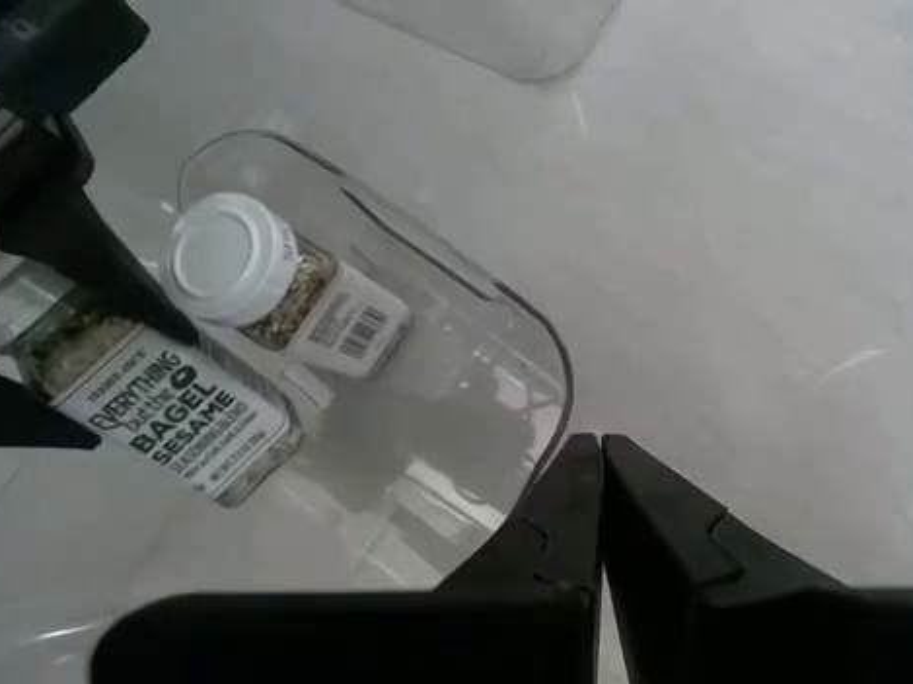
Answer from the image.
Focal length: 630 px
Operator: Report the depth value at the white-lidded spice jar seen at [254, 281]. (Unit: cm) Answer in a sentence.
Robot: Seen from the camera, the white-lidded spice jar seen at [254, 281] lies at a depth of 20.7 centimeters.
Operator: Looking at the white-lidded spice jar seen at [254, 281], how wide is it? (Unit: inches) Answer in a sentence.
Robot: The real width of the white-lidded spice jar seen at [254, 281] is roughly 1.5 inches.
